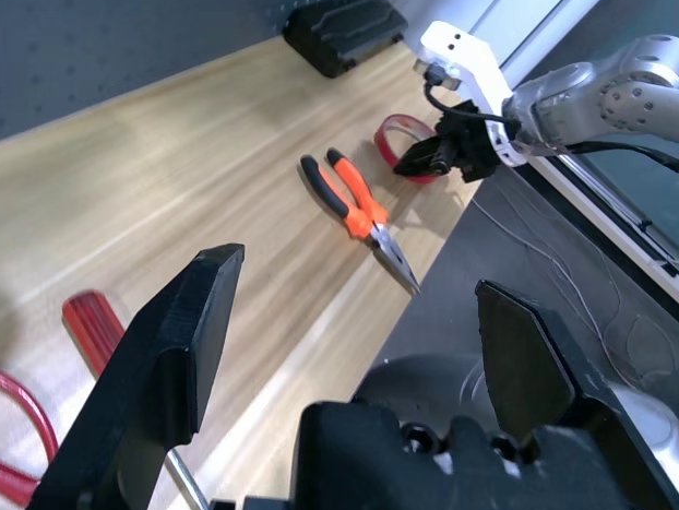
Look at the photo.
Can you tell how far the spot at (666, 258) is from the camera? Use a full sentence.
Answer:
The range from the camera to the spot at (666, 258) is 1779 mm.
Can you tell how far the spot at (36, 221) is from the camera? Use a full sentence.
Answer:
The range from the camera to the spot at (36, 221) is 285 mm.
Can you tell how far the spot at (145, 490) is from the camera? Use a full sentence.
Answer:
The range from the camera to the spot at (145, 490) is 73 mm.
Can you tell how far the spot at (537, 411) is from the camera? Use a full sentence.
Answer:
The range from the camera to the spot at (537, 411) is 92 mm.
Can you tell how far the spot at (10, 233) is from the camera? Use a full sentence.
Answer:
The range from the camera to the spot at (10, 233) is 274 mm.
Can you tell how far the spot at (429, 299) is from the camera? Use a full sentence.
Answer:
The range from the camera to the spot at (429, 299) is 1264 mm.
